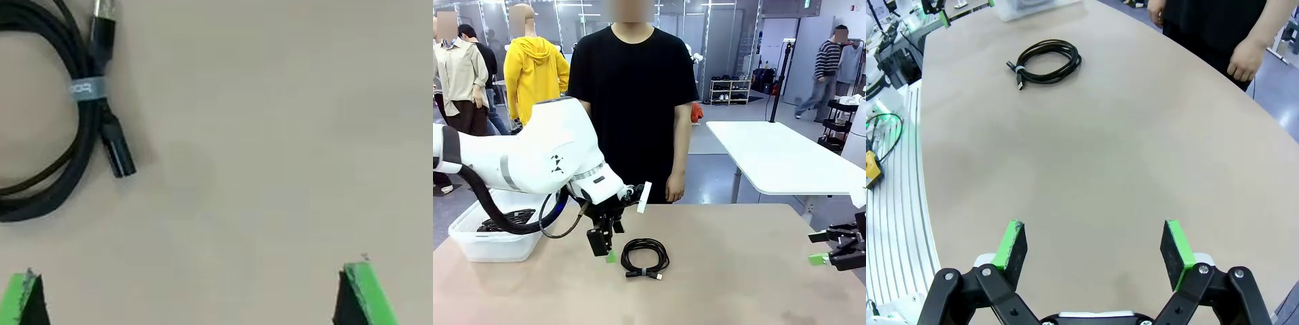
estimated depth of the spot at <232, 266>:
296 mm.
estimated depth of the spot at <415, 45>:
269 mm.
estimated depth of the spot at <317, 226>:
290 mm.
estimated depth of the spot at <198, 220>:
292 mm.
